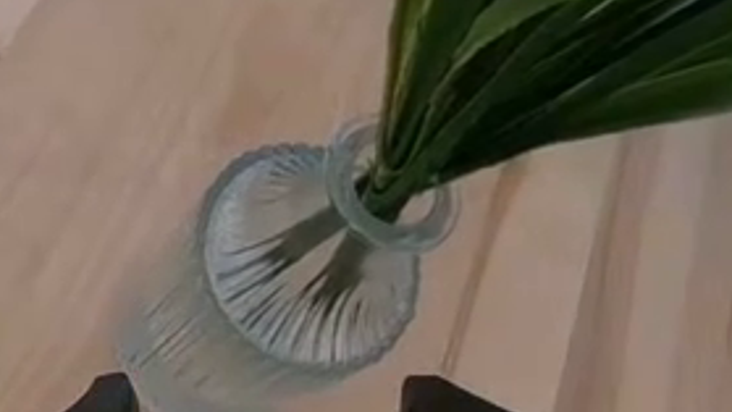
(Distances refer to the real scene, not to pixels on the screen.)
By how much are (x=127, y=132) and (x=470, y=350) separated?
0.485ft

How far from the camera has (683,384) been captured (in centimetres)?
36.5

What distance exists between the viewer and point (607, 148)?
399 mm

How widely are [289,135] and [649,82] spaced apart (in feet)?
0.689

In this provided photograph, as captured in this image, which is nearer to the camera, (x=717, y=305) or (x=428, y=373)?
(x=428, y=373)

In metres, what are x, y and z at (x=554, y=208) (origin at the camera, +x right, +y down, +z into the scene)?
(0.074, 0.002, 0.370)

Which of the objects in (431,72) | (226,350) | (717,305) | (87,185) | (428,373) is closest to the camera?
(431,72)

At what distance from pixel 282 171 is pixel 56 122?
11.9 centimetres

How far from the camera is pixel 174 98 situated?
305 mm

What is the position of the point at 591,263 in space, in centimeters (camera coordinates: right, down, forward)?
(8.8, 2.4, 36.8)

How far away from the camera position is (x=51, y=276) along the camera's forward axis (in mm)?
257

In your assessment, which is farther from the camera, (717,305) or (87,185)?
(717,305)

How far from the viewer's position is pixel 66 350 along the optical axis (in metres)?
0.251

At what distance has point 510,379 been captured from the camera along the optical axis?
0.326 meters

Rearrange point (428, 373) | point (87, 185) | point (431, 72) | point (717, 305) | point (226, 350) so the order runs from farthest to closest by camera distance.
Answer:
point (717, 305), point (428, 373), point (87, 185), point (226, 350), point (431, 72)

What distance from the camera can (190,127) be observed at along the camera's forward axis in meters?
0.303

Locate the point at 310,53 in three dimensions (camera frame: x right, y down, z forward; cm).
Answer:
(-2.3, -6.0, 34.3)

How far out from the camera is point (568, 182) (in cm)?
37.9

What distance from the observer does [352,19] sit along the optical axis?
360 mm

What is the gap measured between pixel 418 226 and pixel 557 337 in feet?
0.614

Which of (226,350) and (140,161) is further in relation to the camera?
(140,161)

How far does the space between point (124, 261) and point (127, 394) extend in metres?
0.183

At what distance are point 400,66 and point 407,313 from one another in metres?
0.085
